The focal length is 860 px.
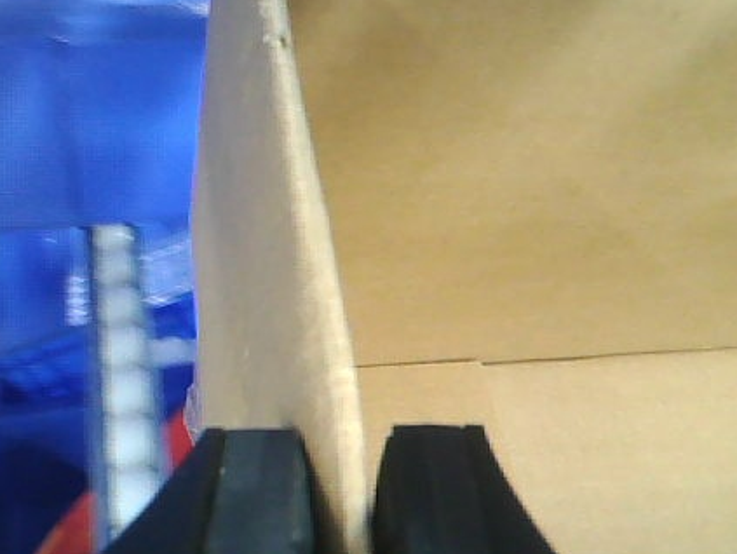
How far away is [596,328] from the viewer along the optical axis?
38.9 centimetres

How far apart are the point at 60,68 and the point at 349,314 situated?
0.748ft

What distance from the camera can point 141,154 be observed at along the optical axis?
0.53 m

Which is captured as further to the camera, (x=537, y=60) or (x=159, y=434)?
(x=159, y=434)

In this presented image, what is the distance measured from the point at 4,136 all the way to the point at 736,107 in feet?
1.27

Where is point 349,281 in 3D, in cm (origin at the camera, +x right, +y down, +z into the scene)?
(-0.7, 0.2, 33.1)

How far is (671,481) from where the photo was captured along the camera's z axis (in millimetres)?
384

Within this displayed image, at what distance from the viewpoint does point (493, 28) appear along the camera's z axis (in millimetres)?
231

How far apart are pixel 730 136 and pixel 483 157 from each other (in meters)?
0.09

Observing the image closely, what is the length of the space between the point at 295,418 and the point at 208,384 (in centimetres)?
13.7

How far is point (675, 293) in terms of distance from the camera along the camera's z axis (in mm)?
375

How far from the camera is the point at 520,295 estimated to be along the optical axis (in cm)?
35.5

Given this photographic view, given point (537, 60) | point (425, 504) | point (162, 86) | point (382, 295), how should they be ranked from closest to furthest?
point (425, 504), point (537, 60), point (382, 295), point (162, 86)

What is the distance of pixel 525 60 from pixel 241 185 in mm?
119

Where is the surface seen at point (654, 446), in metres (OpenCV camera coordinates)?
(0.126, 0.075, 0.393)

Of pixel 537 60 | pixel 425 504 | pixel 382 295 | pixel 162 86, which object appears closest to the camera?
pixel 425 504

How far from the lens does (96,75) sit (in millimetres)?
463

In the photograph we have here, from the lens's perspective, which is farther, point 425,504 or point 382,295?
point 382,295

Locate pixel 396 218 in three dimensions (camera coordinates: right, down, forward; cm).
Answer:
(1.0, -2.0, 29.9)

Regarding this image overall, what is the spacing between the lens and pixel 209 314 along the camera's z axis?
10.13 inches

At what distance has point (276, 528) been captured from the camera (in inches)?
3.46

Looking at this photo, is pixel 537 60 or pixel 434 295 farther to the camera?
pixel 434 295

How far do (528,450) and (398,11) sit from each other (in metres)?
0.23
